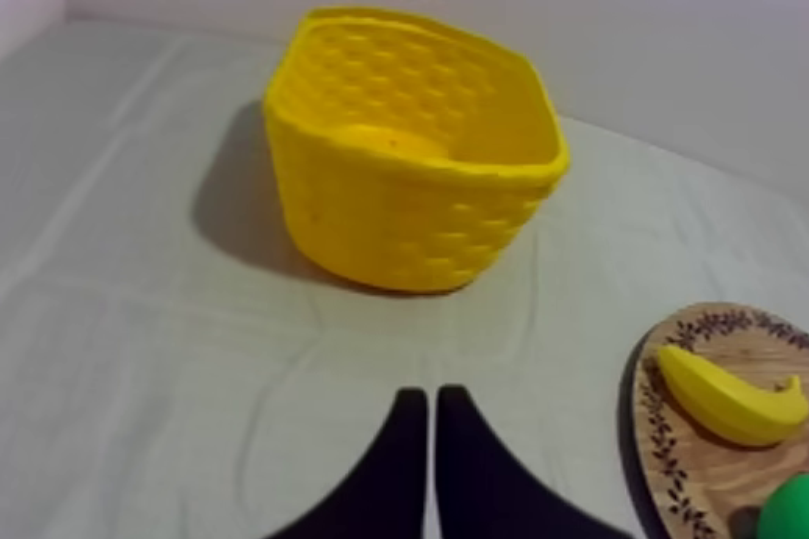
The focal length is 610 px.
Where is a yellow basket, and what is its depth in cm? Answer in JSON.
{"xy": [469, 141], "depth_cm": 51.4}
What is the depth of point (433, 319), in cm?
40.0
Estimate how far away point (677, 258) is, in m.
0.544
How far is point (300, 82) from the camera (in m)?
0.424
